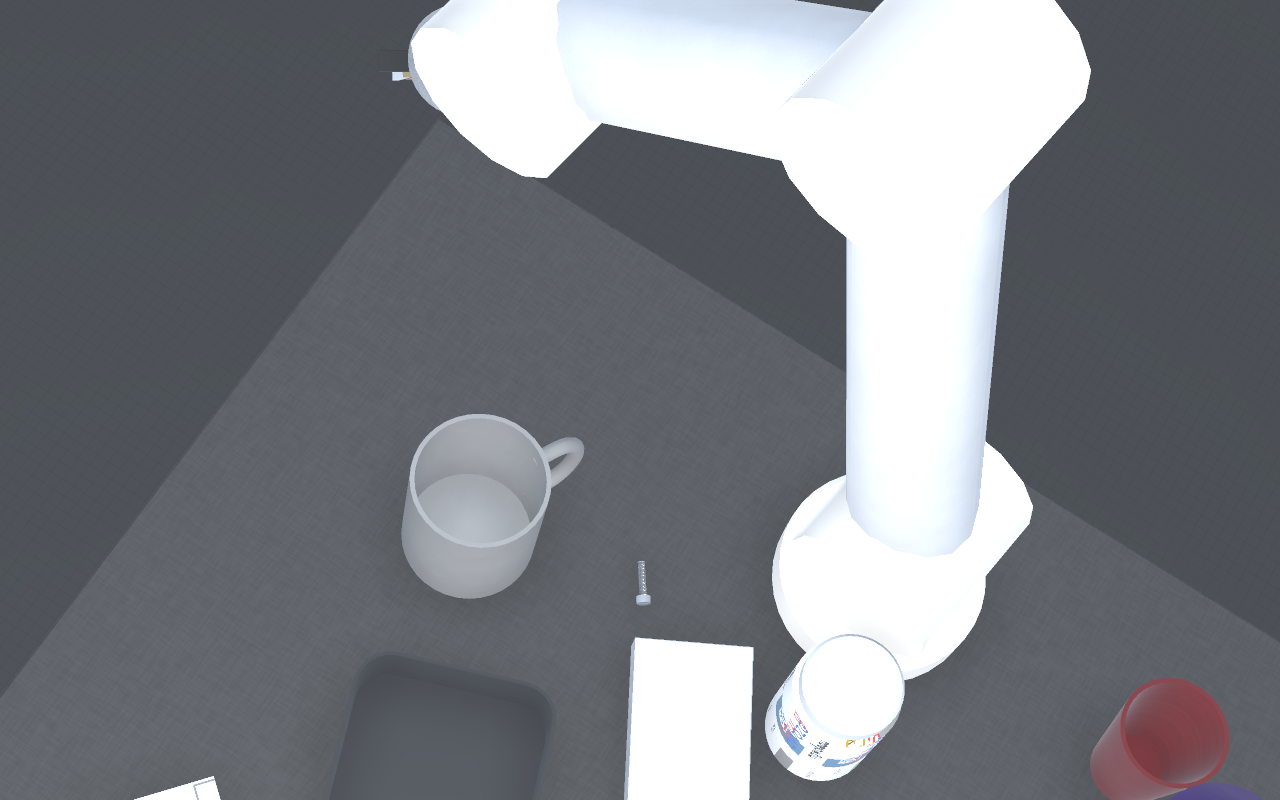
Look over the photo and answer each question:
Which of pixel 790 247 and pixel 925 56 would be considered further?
pixel 790 247

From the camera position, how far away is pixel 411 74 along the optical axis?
1.51 meters

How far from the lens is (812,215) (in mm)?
2711

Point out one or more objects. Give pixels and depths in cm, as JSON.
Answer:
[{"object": "jar", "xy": [835, 707], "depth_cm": 154.7}, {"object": "bolt", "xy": [642, 586], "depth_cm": 167.5}]

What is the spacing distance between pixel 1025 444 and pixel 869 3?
1.758 ft

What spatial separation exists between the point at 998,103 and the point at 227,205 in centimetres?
155.7

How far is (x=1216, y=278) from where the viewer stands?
2.75 meters

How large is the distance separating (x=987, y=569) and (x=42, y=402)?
123.5 centimetres

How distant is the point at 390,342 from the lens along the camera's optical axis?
5.649 feet

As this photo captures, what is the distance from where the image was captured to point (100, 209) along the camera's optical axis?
260.3 centimetres

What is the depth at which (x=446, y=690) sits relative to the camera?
5.367ft

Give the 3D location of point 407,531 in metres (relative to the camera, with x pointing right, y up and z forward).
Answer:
(-0.149, -0.084, 1.629)

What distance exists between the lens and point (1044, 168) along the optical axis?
2770 millimetres

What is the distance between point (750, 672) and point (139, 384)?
3.532 feet

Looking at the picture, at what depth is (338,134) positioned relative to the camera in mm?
2670

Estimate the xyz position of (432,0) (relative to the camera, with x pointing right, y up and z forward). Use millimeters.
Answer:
(-224, 432, 2744)

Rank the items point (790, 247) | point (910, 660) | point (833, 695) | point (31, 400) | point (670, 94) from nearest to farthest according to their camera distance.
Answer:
point (670, 94) → point (833, 695) → point (910, 660) → point (31, 400) → point (790, 247)

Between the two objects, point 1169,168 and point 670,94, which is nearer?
point 670,94
